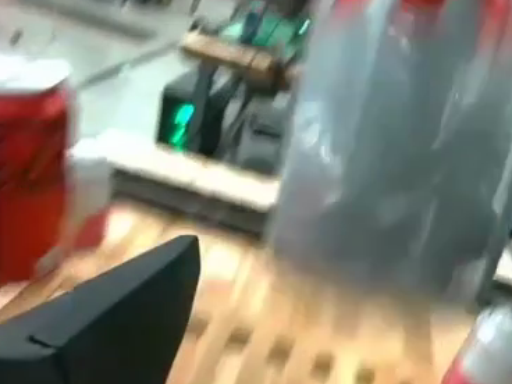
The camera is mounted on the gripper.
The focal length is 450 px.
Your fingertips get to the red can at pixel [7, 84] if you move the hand 159 mm to the left, 25 mm up and 117 mm forward.
